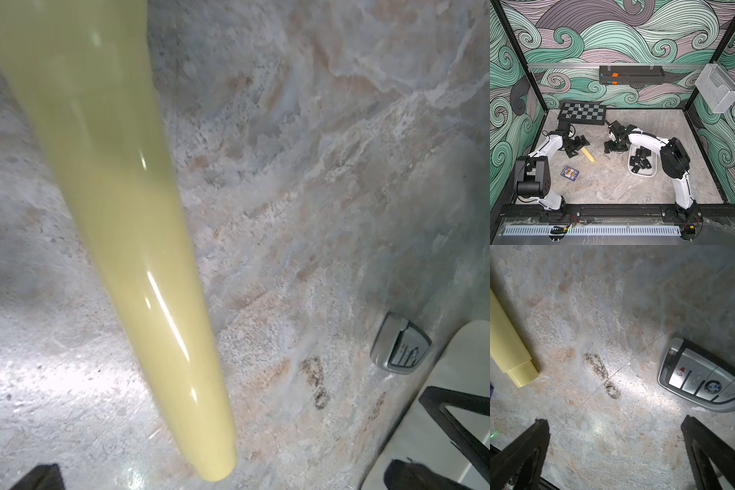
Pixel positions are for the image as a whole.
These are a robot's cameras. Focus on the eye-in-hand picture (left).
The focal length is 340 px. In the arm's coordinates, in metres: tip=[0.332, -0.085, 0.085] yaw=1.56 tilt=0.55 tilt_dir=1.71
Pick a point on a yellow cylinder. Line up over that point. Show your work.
Yellow cylinder: at (114, 186)
Where the gripper would land: (162, 381)
Offset right in the image ~ -0.011 m
Offset up in the image ~ 0.070 m
Image right, in the arm's axes = (cos(yaw), sin(yaw)) = (cos(1.56), sin(1.56)) = (0.011, 1.000)
Image up, in the arm's axes = (-sin(yaw), cos(yaw)) = (-1.000, 0.011)
Move = offset right * image right + offset up * image up = -0.011 * (0.011, 1.000) + 0.070 * (-1.000, 0.011) = (-0.070, -0.010) m
Goal = tip + move = (0.332, -0.085) + (-0.070, -0.010) = (0.262, -0.095) m
Length of the move = sqrt((-0.070)**2 + (-0.010)**2) = 0.071 m
Lined up already (within 0.02 m)? 0.071 >= 0.02, so no
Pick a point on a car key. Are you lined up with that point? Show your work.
Car key: at (401, 347)
Where the gripper would land: (162, 381)
Offset right in the image ~ 0.192 m
Offset up in the image ~ -0.057 m (measured in the arm's xy plane; from this camera angle, the point appears above the landing spot)
Image right, in the arm's axes = (cos(yaw), sin(yaw)) = (cos(1.56), sin(1.56)) = (0.011, 1.000)
Image up, in the arm's axes = (-sin(yaw), cos(yaw)) = (-1.000, 0.011)
Move = offset right * image right + offset up * image up = 0.192 * (0.011, 1.000) + (-0.057) * (-1.000, 0.011) = (0.059, 0.191) m
Goal = tip + move = (0.332, -0.085) + (0.059, 0.191) = (0.391, 0.106) m
Length of the move = sqrt(0.059**2 + 0.191**2) = 0.200 m
Lined up (within 0.02 m)? 0.200 >= 0.02, so no
